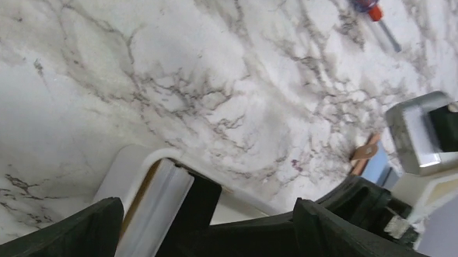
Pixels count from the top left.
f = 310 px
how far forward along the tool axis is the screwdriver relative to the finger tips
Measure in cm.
26.3
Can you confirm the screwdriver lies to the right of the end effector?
yes
